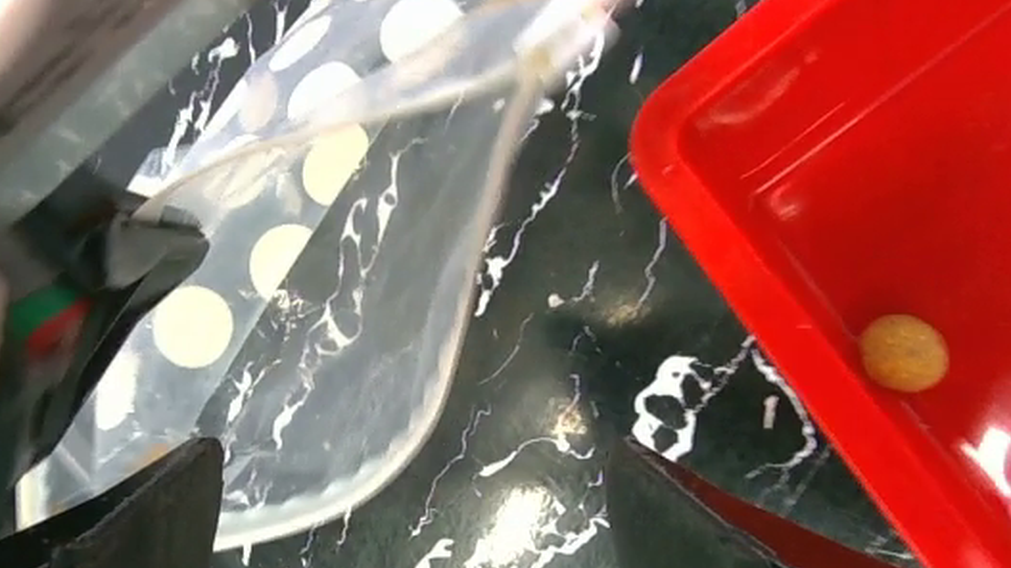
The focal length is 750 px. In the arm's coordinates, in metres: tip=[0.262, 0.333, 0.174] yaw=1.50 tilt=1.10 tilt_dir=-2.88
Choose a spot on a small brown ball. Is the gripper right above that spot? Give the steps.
Small brown ball: pixel (904, 352)
Spot straight below the gripper: (647, 454)
Gap right in the picture ≈ 0.084 m
Gap up in the picture ≈ 0.029 m
Picture right, in the arm's axes = (cos(yaw), sin(yaw)) = (cos(1.50), sin(1.50)) = (0.071, 0.997)
Picture up, in the arm's axes = (-sin(yaw), cos(yaw)) = (-0.997, 0.071)
Move = gap right × picture right + gap up × picture up = 0.084 × (0.071, 0.997) + 0.029 × (-0.997, 0.071) = (-0.023, 0.086) m
New position = tip + move = (0.262, 0.333) + (-0.023, 0.086) = (0.239, 0.419) m
Distance to move = √((-0.023)² + 0.086²) = 0.089 m
Lined up (within 0.02 m)? 0.089 ≥ 0.02, so no
